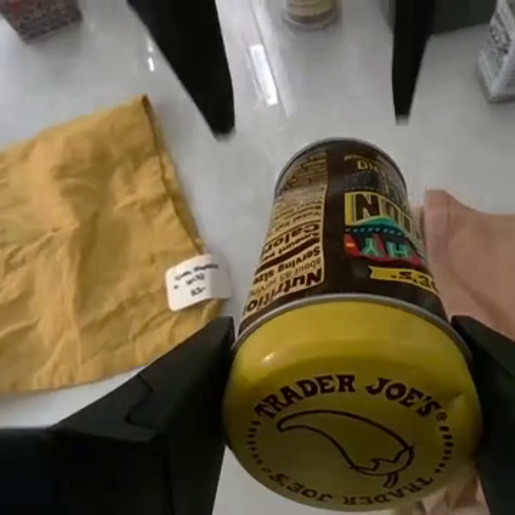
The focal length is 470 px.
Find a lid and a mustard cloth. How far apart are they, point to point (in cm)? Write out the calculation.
Lid: pixel (352, 421), depth ~ 8.0 cm
Mustard cloth: pixel (3, 299), depth ~ 34.5 cm
Gap in the image plane ~ 23.2 cm
Depth gap = 34.5 - 8.0 = 26.5 cm
Total distance = sqrt(gap in the image plane**2 + depth gap**2) = sqrt(23.2**2 + 26.5**2) = 35.2 cm
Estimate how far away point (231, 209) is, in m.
0.365
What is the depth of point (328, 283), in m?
0.085
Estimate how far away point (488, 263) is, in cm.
29.6
